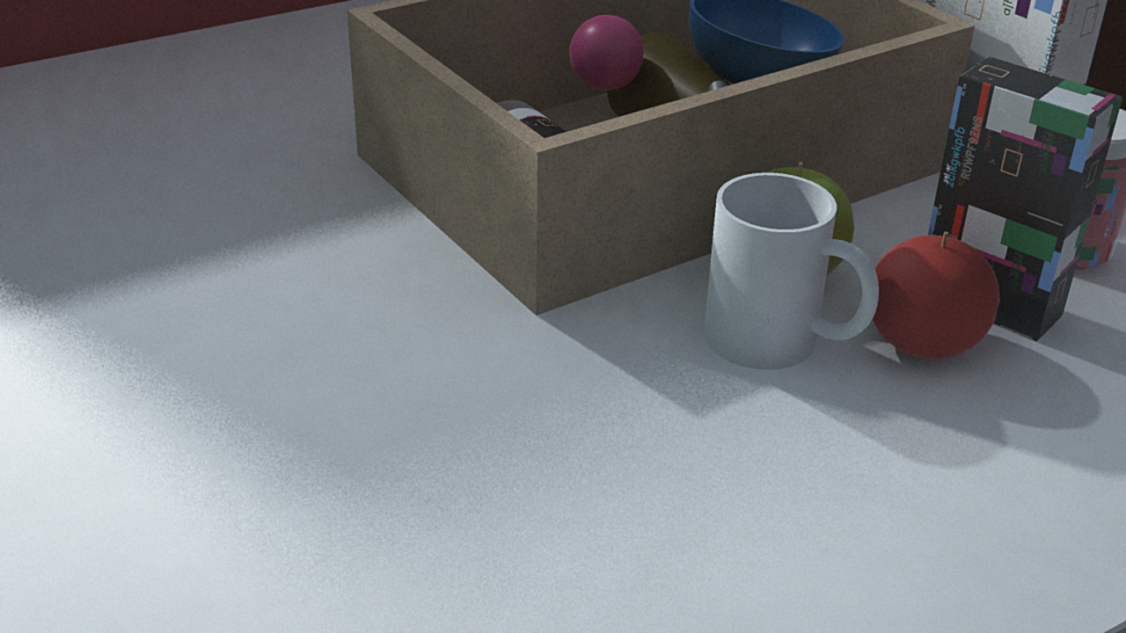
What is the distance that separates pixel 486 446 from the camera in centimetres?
78.6

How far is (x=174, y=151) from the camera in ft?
3.515

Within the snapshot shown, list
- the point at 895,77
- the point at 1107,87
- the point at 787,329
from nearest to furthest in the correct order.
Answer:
the point at 787,329 → the point at 895,77 → the point at 1107,87

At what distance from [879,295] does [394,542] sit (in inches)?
13.21

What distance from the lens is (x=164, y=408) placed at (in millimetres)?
809

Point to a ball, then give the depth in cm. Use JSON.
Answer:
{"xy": [606, 52], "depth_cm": 101.8}

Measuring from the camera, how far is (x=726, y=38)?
100.8cm

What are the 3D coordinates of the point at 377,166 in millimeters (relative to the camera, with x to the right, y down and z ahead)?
(-141, -114, 1045)

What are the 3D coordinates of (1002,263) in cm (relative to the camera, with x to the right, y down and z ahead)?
(28.0, -3.4, 87.3)

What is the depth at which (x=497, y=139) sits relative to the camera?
866 mm

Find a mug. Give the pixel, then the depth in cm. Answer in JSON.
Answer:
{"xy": [777, 272], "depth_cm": 81.1}

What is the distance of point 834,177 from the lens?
0.998m

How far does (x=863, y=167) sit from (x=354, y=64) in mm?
386

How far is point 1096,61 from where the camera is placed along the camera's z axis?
4.608 ft

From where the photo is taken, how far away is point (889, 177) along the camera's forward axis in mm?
1035

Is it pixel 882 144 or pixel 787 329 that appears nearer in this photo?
pixel 787 329

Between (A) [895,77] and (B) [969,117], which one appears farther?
(A) [895,77]

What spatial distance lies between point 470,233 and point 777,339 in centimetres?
23.2

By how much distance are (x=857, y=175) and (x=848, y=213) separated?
0.121 m
